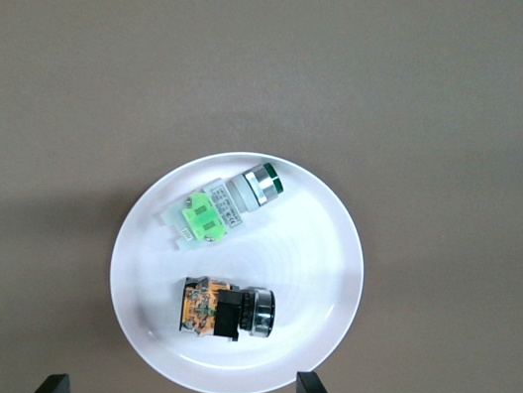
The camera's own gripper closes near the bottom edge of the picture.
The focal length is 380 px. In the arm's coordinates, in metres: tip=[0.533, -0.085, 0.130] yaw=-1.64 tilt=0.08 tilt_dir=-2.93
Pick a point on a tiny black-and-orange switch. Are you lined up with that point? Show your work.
Tiny black-and-orange switch: pixel (224, 311)
Spot straight below the gripper: (187, 293)
Gap right in the image ≈ 0.025 m
Gap up in the image ≈ -0.012 m
Image right, in the arm's axes = (cos(yaw), sin(yaw)) = (cos(-1.64), sin(-1.64)) = (-0.069, -0.998)
Image up, in the arm's axes = (-sin(yaw), cos(yaw)) = (0.998, -0.069)
Move = gap right × image right + gap up × image up = 0.025 × (-0.069, -0.998) + (-0.012) × (0.998, -0.069) = (-0.014, -0.024) m
Target = tip + move = (0.533, -0.085) + (-0.014, -0.024) = (0.519, -0.109) m
Distance to move = √((-0.014)² + (-0.024)²) = 0.028 m
Lined up (within 0.02 m)? 0.028 ≥ 0.02, so no
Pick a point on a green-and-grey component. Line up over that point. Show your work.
Green-and-grey component: pixel (222, 208)
Spot straight below the gripper: (187, 293)
Gap right in the image ≈ 0.024 m
Gap up in the image ≈ 0.061 m
Image right, in the arm's axes = (cos(yaw), sin(yaw)) = (cos(-1.64), sin(-1.64)) = (-0.069, -0.998)
Image up, in the arm's axes = (-sin(yaw), cos(yaw)) = (0.998, -0.069)
Move = gap right × image right + gap up × image up = 0.024 × (-0.069, -0.998) + 0.061 × (0.998, -0.069) = (0.059, -0.028) m
Target = tip + move = (0.533, -0.085) + (0.059, -0.028) = (0.592, -0.113) m
Distance to move = √(0.059² + (-0.028)²) = 0.065 m
Lined up before moving (within 0.02 m)? 0.065 ≥ 0.02, so no
